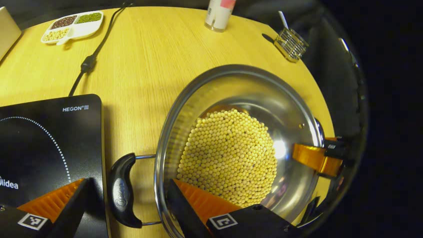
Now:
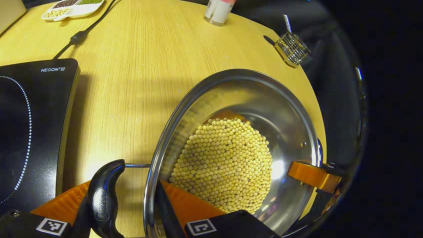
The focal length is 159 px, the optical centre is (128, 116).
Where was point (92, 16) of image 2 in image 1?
[95, 35]
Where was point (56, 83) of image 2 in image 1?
[83, 124]
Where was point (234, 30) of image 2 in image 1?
[235, 33]
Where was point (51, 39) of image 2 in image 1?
[58, 65]
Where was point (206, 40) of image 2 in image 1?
[213, 51]
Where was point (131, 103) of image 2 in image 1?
[156, 130]
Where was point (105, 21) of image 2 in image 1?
[111, 41]
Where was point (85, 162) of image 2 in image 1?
hidden
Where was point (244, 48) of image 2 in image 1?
[249, 53]
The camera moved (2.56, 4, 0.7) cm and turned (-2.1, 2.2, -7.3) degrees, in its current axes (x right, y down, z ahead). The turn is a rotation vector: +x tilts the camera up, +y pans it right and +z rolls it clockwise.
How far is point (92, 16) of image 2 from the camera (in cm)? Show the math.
In image 1: (95, 35)
Lens distortion: too large to triangulate
Depth ≈ 31.0 cm
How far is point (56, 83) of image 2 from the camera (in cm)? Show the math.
In image 1: (83, 124)
Lens distortion: too large to triangulate
Depth ≈ 16.9 cm
